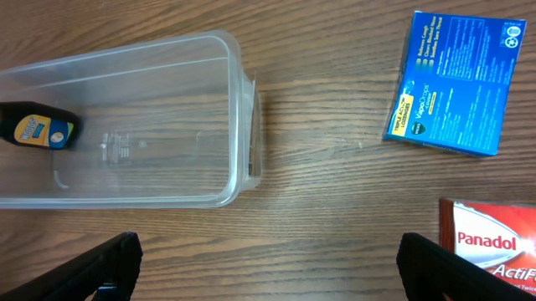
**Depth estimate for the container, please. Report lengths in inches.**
13.0 in

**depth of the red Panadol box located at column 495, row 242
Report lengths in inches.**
7.9 in

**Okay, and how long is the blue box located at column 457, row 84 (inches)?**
4.5 in

